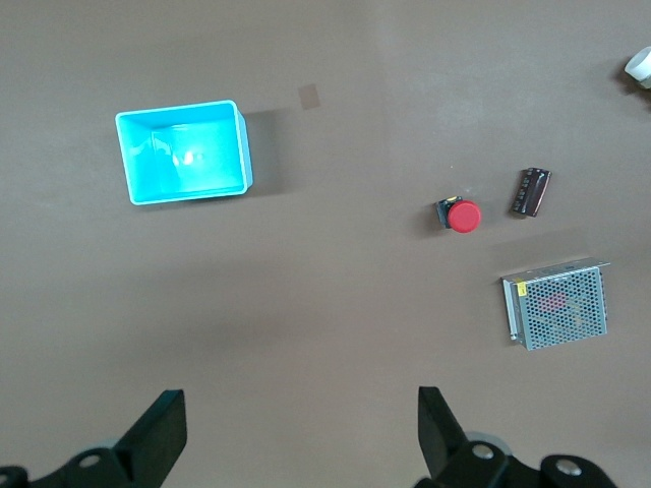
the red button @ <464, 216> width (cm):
4
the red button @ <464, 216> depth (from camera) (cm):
46
